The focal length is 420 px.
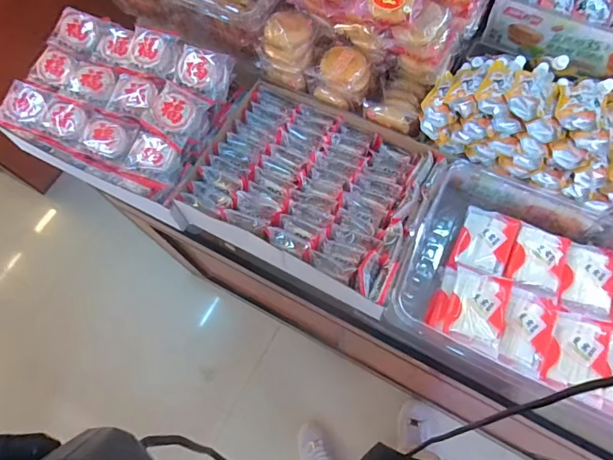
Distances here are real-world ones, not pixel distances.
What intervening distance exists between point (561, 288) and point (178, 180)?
2.007 ft

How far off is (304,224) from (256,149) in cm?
15.7

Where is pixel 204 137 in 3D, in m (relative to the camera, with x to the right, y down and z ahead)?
(-0.173, -0.157, 0.724)

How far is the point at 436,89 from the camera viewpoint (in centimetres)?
64.6

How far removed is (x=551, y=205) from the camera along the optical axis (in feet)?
2.054

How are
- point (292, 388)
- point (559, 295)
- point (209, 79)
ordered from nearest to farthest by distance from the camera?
point (559, 295) < point (209, 79) < point (292, 388)

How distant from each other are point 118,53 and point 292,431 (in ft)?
3.868

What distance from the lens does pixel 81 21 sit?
730mm

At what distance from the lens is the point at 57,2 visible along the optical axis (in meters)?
1.372

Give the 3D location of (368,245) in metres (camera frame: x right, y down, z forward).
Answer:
(0.094, 0.023, 0.637)

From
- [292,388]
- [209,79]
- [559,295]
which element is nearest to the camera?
[559,295]

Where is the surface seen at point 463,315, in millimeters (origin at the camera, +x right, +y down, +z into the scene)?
(219, 119, 590)

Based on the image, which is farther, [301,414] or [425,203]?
[301,414]

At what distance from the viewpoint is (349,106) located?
0.683 meters

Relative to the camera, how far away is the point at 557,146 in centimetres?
57.2

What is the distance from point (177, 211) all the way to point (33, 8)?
1.140 metres

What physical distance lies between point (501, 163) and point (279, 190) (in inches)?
13.58

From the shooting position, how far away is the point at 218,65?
688 millimetres

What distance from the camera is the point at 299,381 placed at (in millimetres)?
1449

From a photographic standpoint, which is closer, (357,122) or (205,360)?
(357,122)

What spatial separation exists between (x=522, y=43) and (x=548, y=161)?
244 millimetres

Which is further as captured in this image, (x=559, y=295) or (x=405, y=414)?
(x=405, y=414)

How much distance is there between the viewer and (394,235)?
62.9cm
